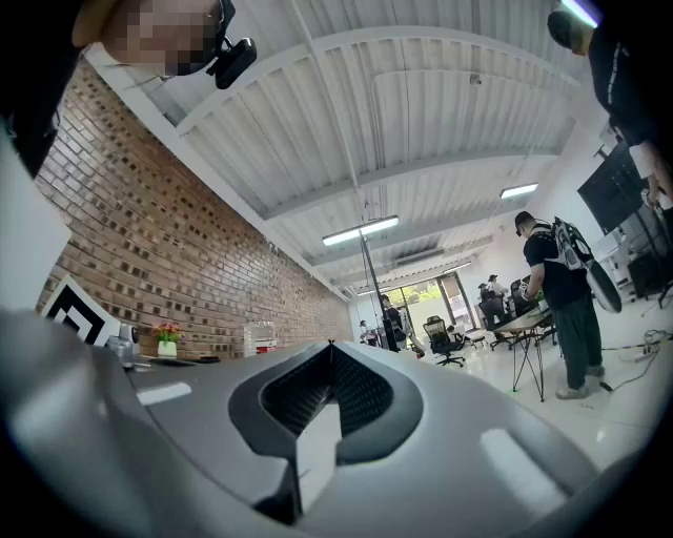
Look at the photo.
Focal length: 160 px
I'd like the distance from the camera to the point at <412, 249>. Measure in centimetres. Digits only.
355.9

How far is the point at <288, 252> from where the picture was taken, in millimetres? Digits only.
2204

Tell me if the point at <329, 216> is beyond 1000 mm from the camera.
Yes

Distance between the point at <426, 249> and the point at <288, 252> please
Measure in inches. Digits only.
131.1

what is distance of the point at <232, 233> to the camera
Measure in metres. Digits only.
1.238

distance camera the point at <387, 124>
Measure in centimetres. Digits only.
116.5

